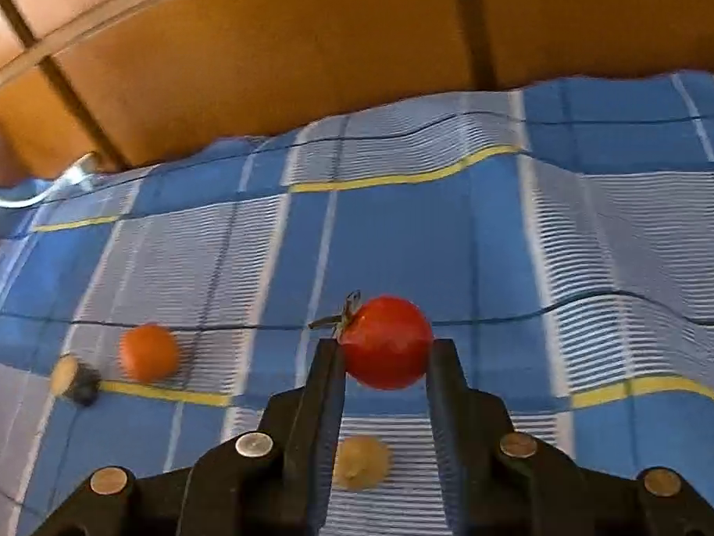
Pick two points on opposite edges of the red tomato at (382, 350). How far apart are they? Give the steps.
True size ≈ 2.6 cm
Edges: (374, 388), (396, 296)
Apparent size = √((396 − 374)² + (388 − 296)²) = 95 px
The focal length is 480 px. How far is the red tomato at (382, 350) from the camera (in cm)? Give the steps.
Depth = focal length × true size ÷ apparent size = 480 × 2.6 ÷ 95 = 13.1 cm
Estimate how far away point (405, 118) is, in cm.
35.3
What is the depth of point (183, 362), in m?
0.27
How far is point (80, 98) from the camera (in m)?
0.39
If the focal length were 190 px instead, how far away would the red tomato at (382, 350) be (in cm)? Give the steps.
Depth = focal length × true size ÷ apparent size = 190 × 2.6 ÷ 95 = 5.2 cm
